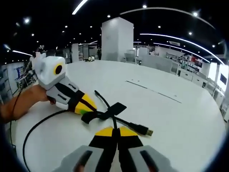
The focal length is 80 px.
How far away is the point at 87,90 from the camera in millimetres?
292

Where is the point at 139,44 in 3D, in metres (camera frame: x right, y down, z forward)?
(2.059, -3.949, 5.327)

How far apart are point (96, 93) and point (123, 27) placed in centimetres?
320.4

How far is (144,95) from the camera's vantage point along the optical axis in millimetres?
261

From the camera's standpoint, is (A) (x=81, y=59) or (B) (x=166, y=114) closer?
(B) (x=166, y=114)

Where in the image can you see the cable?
(107, 104)

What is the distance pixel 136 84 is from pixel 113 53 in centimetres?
271.8

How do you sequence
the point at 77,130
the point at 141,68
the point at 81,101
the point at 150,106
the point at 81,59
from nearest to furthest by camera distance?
1. the point at 77,130
2. the point at 81,101
3. the point at 150,106
4. the point at 141,68
5. the point at 81,59

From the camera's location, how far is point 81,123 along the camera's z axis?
15.1 cm

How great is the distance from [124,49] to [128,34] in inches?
30.42

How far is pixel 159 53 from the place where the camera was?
5280 millimetres

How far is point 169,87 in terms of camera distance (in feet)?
1.102

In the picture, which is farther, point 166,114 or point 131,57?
point 131,57

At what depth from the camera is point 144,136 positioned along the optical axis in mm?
124

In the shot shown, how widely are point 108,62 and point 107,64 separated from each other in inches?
10.03

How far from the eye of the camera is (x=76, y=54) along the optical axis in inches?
231.33

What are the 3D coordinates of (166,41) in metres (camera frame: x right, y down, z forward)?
(4.088, -3.945, 3.918)

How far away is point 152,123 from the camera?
0.151 m

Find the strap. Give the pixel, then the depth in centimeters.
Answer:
(93, 115), 14.7 centimeters
